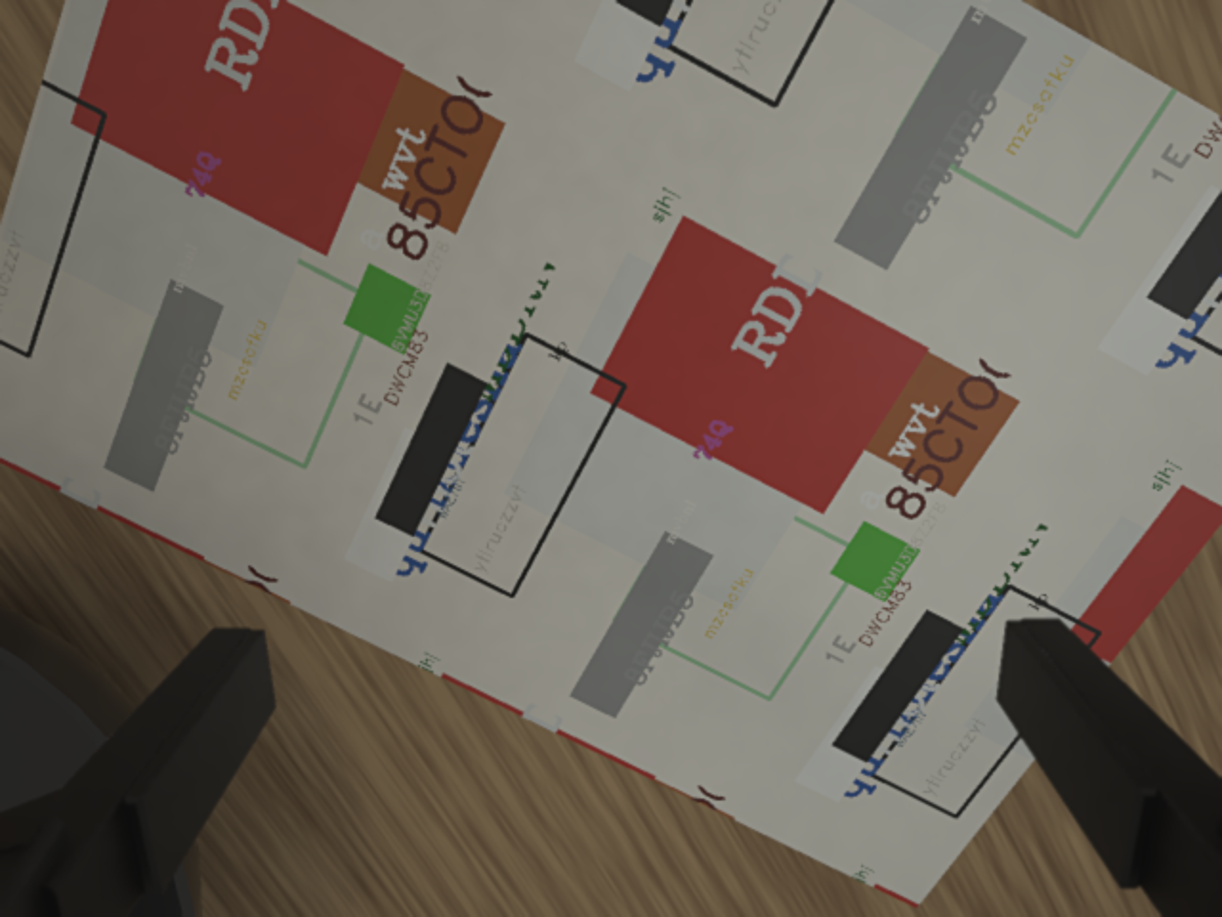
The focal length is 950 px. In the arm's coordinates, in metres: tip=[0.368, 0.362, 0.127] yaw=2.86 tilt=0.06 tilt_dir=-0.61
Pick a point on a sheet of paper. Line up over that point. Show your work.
Sheet of paper: pixel (642, 362)
Where the gripper would land: (654, 443)
Offset right in the picture ≈ -0.003 m
Offset up in the picture ≈ 0.021 m
Picture right, in the arm's axes = (cos(yaw), sin(yaw)) = (cos(2.86), sin(2.86)) = (-0.961, 0.278)
Picture up, in the arm's axes = (-sin(yaw), cos(yaw)) = (-0.278, -0.961)
Move = offset right × picture right + offset up × picture up = -0.003 × (-0.961, 0.278) + 0.021 × (-0.278, -0.961) = (-0.003, -0.021) m
New position = tip + move = (0.368, 0.362) + (-0.003, -0.021) = (0.365, 0.341) m
Length of the move = √((-0.003)² + (-0.021)²) = 0.021 m
Lined up before moving (within 0.02 m)? 0.021 ≥ 0.02, so no
